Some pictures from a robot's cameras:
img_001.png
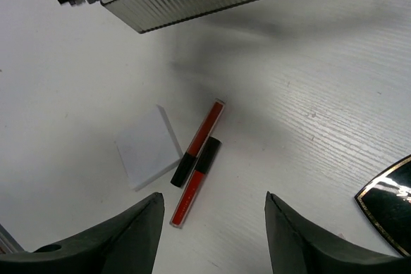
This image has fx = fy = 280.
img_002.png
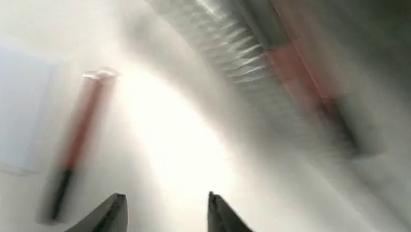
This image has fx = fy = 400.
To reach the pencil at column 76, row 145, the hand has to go left.
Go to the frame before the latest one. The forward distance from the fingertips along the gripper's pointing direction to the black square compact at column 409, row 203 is 0.031 m.
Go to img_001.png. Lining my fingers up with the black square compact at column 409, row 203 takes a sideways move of 0.146 m to the right.
